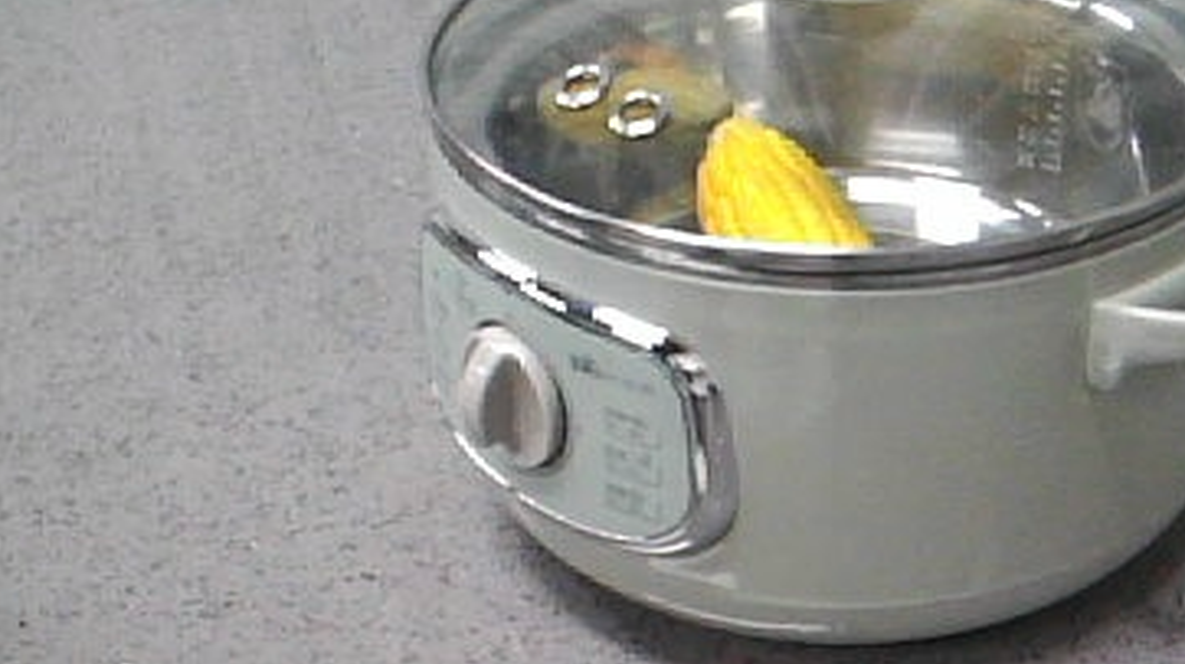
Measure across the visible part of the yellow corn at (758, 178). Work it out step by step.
True size ≈ 4.8 cm
Edges: (698, 172), (841, 187)
Apparent size = sqrt((841 - 698)^2 + (187 - 172)^2) = 144 px
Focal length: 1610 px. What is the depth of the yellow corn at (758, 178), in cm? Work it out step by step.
Distance from the camera = focal length * true size / apparent size = 1610 * 4.8 / 144 = 53.7 cm
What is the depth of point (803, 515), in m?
0.412
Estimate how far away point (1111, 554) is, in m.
0.457
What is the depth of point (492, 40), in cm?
48.5
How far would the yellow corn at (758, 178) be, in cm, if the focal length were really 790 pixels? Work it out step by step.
Distance from the camera = focal length * true size / apparent size = 790 * 4.8 / 144 = 26.3 cm
